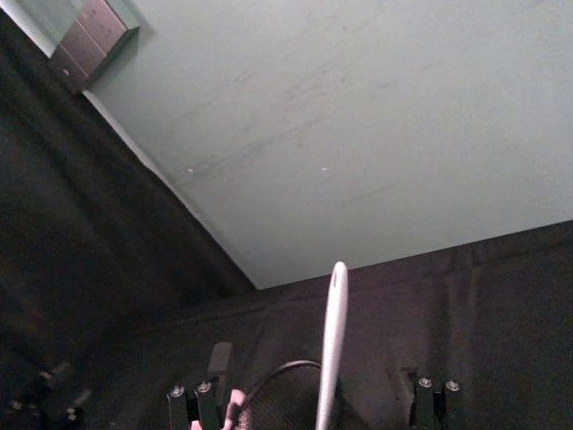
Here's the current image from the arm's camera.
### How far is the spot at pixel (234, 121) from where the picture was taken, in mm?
824

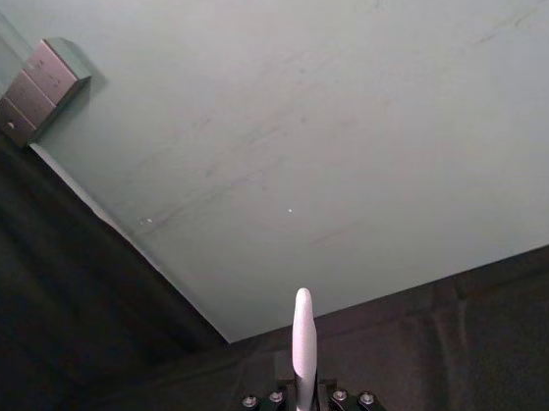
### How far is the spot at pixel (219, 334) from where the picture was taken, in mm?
1055

